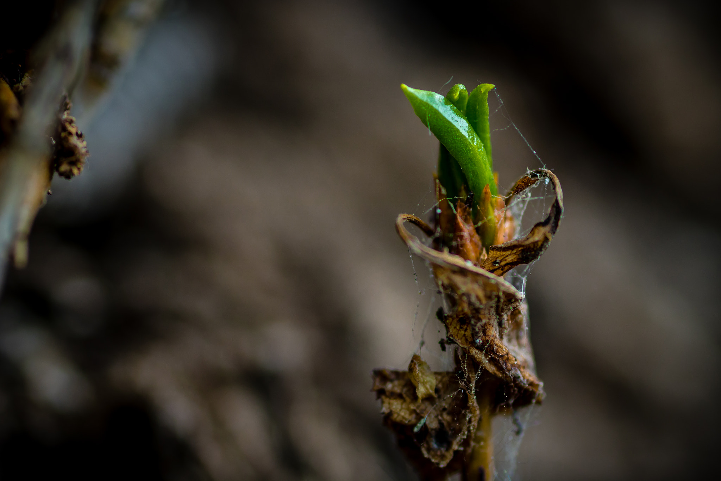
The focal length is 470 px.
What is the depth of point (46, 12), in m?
0.04
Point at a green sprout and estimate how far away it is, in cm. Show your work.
Location: (461, 147)
Opposite edges: (445, 95), (491, 242)
Span in the image = √((491 − 445)² + (242 − 95)²) = 154 px
Actual span ≈ 1.5 cm
Depth = focal length × actual span / span in the image = 470 × 1.5 / 154 = 4.6 cm
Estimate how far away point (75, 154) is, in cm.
4.3
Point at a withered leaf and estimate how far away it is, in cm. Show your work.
Location: (536, 234)
Opposite edges: (502, 275), (556, 177)
Span in the image = √((556 − 502)² + (275 − 177)²) = 112 px
Actual span ≈ 1.1 cm
Depth = focal length × actual span / span in the image = 470 × 1.1 / 112 = 4.6 cm
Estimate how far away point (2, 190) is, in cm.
3.4
